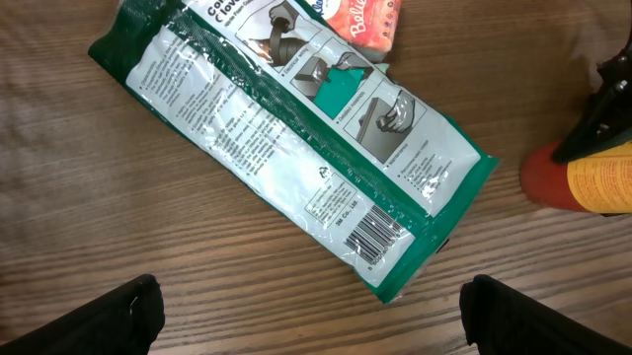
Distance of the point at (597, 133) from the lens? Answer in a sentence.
Looking through the camera, the point at (597, 133) is about 22.4 cm away.
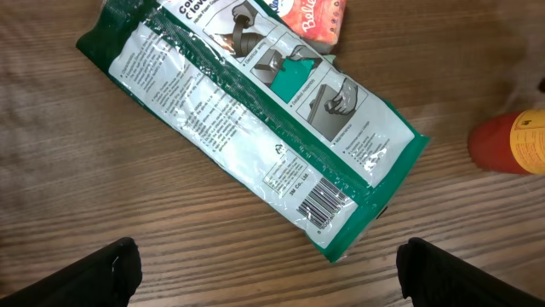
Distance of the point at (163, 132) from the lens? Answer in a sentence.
Looking through the camera, the point at (163, 132) is about 24.9 cm away.
